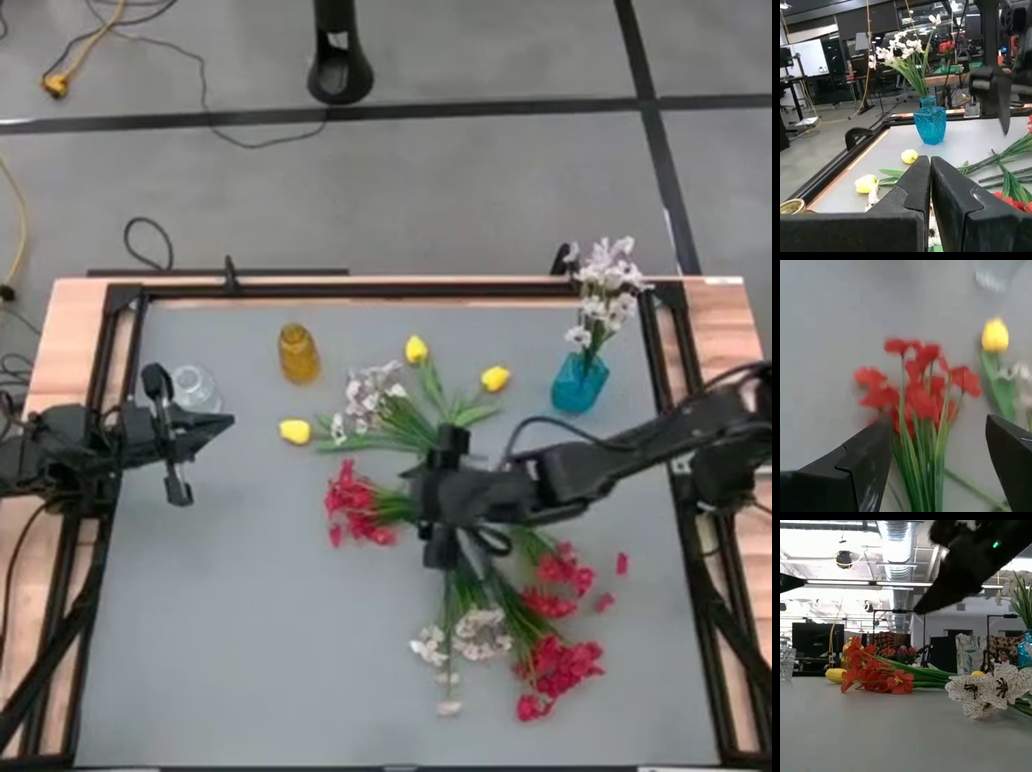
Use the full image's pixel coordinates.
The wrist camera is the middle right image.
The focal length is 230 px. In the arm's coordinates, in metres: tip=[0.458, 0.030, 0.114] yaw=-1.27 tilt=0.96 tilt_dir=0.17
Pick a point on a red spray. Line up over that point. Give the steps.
Red spray: pixel (916, 393)
Going straight down, the gripper lands at: (910, 472)
Gap right in the picture ≈ 0.001 m
Gap up in the picture ≈ 0.066 m
Picture right, in the arm's axes = (cos(yaw), sin(yaw)) = (cos(-1.27), sin(-1.27)) = (0.296, -0.955)
Picture up, in the arm's axes = (-sin(yaw), cos(yaw)) = (0.955, 0.296)
Move = gap right × picture right + gap up × picture up = 0.001 × (0.296, -0.955) + 0.066 × (0.955, 0.296) = (0.063, 0.019) m
Goal = tip + move = (0.458, 0.030) + (0.063, 0.019) = (0.521, 0.049) m
Length of the move = √(0.063² + 0.019²) = 0.066 m
Already lined up (within 0.02 m)? 0.066 ≥ 0.02, so no
